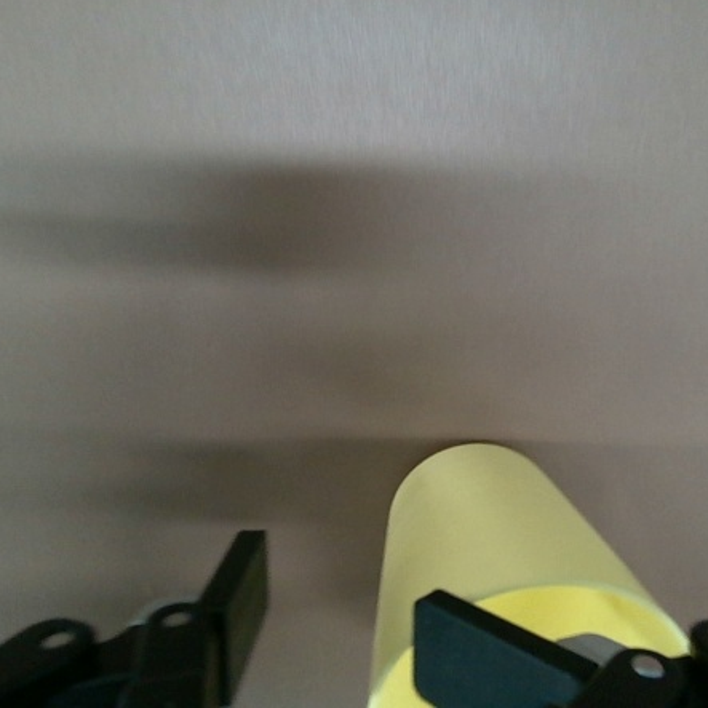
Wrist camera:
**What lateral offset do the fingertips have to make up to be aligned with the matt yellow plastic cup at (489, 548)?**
Right by 0.033 m.

